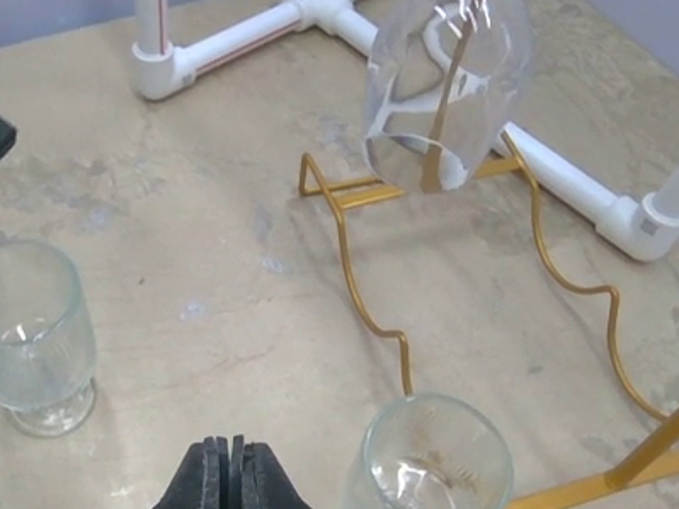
what depth is the point at column 594, row 215 at
Use cm. Answer in JSON.
Answer: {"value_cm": 58.5}
Which is nearest the camera out of the point at column 620, row 65 and the point at column 247, row 121? Answer in JSON.
Answer: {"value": "point at column 247, row 121"}
What is the true 3D distance from the point at column 274, row 300 to the point at column 247, row 121? Use cm. Answer in JSON.
Answer: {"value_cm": 18.5}
Based on this photo, what's the distance between the point at column 433, row 458 and the point at column 390, row 222? Use cm. Answer in JSON.
Answer: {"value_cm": 22.3}
